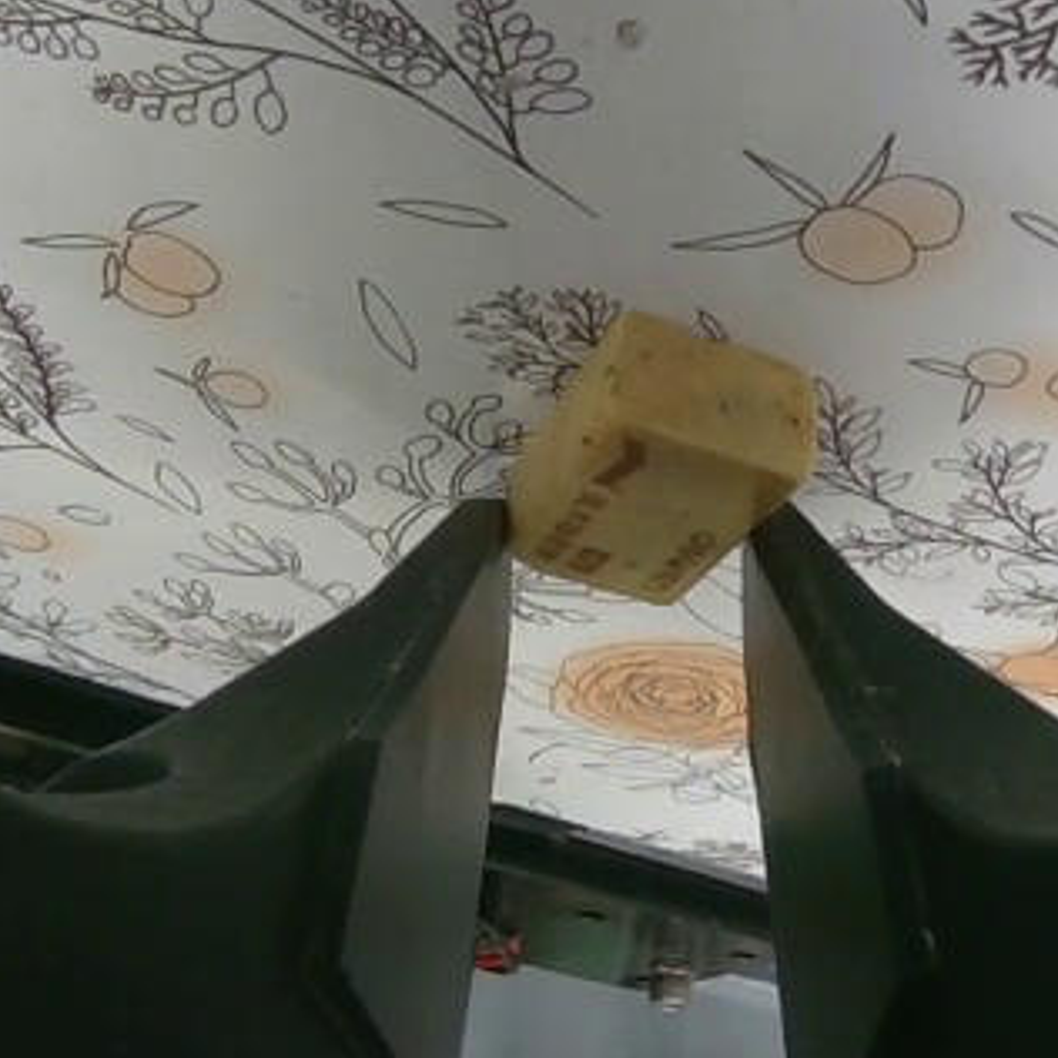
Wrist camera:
- the small beige eraser-like block depth value (mm): 124
- the small beige eraser-like block width (real) (mm): 25
